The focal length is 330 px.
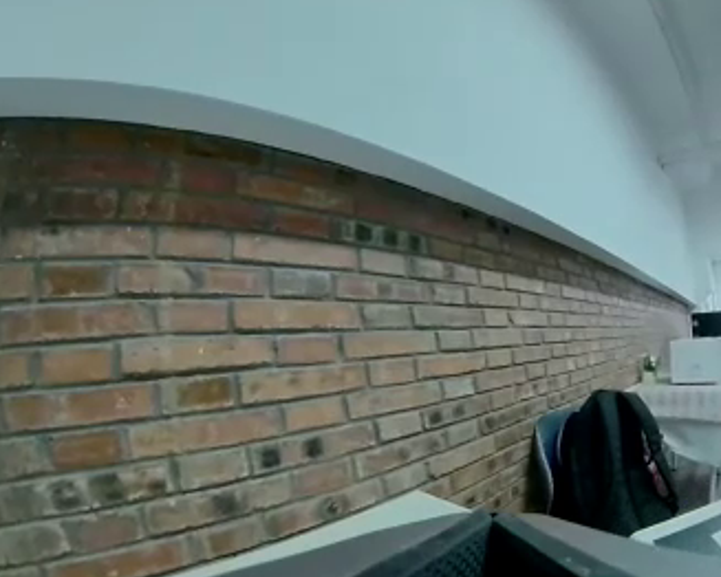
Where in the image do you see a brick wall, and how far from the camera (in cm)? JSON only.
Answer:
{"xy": [256, 346], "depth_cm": 56.6}

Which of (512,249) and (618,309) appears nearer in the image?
(512,249)

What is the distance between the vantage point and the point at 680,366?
1.23 metres

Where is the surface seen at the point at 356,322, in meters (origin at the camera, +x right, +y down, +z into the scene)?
(-0.010, 0.065, 0.663)

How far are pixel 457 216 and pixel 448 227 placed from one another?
5.3 cm

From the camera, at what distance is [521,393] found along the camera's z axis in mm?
865

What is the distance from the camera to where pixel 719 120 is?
6.281ft

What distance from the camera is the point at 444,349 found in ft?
2.47

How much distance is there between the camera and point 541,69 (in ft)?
3.47

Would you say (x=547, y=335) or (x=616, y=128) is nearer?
(x=547, y=335)

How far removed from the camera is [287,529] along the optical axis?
500mm

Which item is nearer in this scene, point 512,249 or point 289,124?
point 289,124

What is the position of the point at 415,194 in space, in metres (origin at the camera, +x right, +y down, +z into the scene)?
(0.123, -0.228, 0.809)

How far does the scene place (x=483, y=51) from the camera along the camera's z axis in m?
0.84

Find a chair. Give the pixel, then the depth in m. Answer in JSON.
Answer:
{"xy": [547, 452], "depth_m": 0.780}

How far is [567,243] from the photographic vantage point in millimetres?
1053

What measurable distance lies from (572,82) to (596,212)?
0.67 meters

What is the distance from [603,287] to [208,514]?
5.673 ft

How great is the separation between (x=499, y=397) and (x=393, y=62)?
0.84 metres
